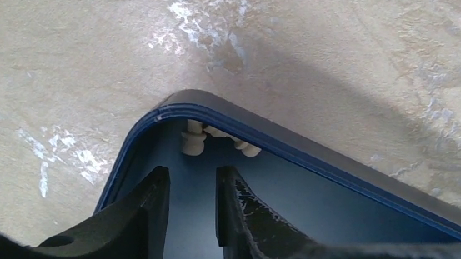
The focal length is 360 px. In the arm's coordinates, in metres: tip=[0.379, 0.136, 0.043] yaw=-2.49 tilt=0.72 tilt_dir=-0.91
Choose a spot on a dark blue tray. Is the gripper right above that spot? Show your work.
Dark blue tray: pixel (347, 204)
Where the gripper would land: (199, 161)
Offset right in the image ≈ 0.073 m
Offset up in the image ≈ -0.022 m
Image right, in the arm's axes = (cos(yaw), sin(yaw)) = (cos(-2.49), sin(-2.49)) = (-0.795, -0.606)
Image up, in the arm's axes = (-sin(yaw), cos(yaw)) = (0.606, -0.795)
Move = offset right × image right + offset up × image up = 0.073 × (-0.795, -0.606) + (-0.022) × (0.606, -0.795) = (-0.071, -0.027) m
Target = tip + move = (0.379, 0.136) + (-0.071, -0.027) = (0.308, 0.109) m
Length of the move = √((-0.071)² + (-0.027)²) = 0.076 m
Lined up (within 0.02 m)? 0.076 ≥ 0.02, so no
